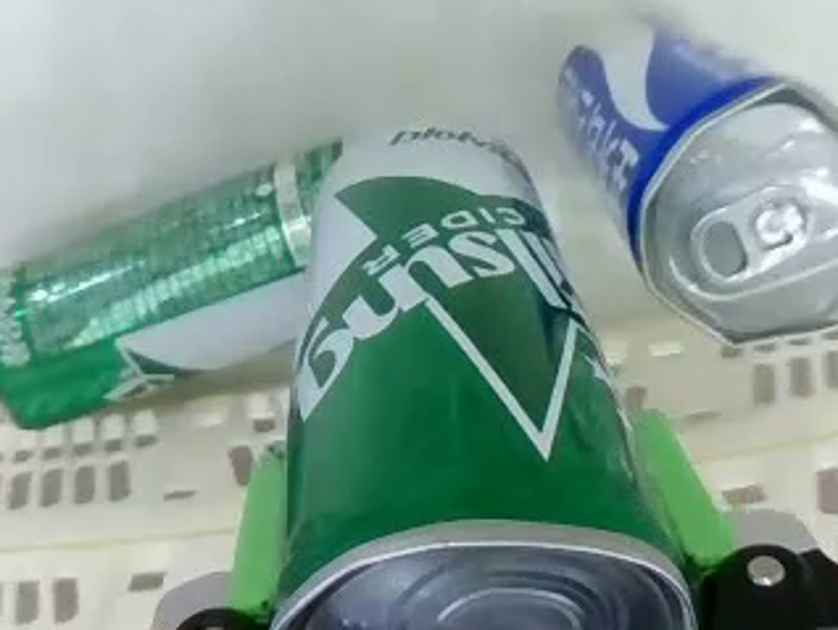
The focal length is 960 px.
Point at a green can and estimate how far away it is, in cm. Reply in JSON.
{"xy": [183, 291], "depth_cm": 26.9}
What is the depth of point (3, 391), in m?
0.275
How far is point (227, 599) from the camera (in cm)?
11.5
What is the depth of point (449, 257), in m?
0.151
